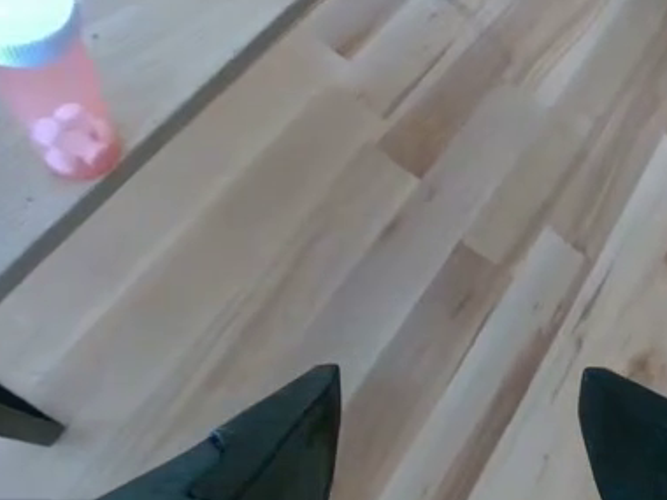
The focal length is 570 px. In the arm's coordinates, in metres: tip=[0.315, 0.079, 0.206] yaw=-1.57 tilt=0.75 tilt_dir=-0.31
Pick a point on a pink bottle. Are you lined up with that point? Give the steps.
Pink bottle: at (7, 13)
Going straight down, the gripper lands at: (331, 467)
Gap right in the image ≈ -0.100 m
Gap up in the image ≈ 0.079 m
Image right, in the arm's axes = (cos(yaw), sin(yaw)) = (cos(-1.57), sin(-1.57)) = (0.001, -1.000)
Image up, in the arm's axes = (-sin(yaw), cos(yaw)) = (1.000, 0.001)
Move = gap right × image right + gap up × image up = -0.100 × (0.001, -1.000) + 0.079 × (1.000, 0.001) = (0.079, 0.100) m
Target = tip + move = (0.315, 0.079) + (0.079, 0.100) = (0.394, 0.179) m
Length of the move = √(0.079² + 0.100²) = 0.127 m
Lined up (within 0.02 m)? 0.127 ≥ 0.02, so no
